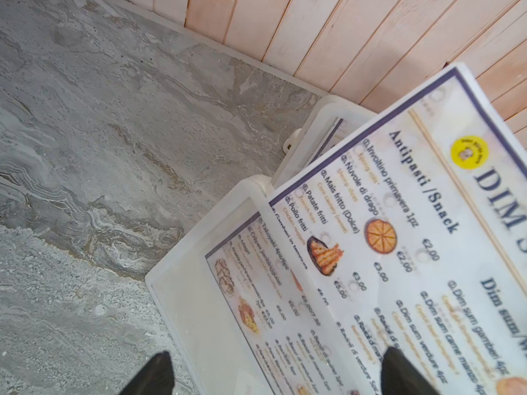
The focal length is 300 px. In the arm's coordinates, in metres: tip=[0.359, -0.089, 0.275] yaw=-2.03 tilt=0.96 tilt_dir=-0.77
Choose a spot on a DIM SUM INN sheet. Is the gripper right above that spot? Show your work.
DIM SUM INN sheet: at (446, 262)
Where the gripper would land: (182, 345)
Offset right in the picture ~ 0.085 m
Offset up in the picture ~ 0.036 m
Picture right, in the arm's axes = (cos(yaw), sin(yaw)) = (cos(-2.03), sin(-2.03)) = (-0.443, -0.896)
Picture up, in the arm's axes = (-sin(yaw), cos(yaw)) = (0.896, -0.443)
Move = offset right * picture right + offset up * picture up = 0.085 * (-0.443, -0.896) + 0.036 * (0.896, -0.443) = (-0.005, -0.092) m
New position = tip + move = (0.359, -0.089) + (-0.005, -0.092) = (0.354, -0.181) m
Distance to move = sqrt((-0.005)**2 + (-0.092)**2) = 0.092 m
Lined up (within 0.02 m)? 0.092 >= 0.02, so no
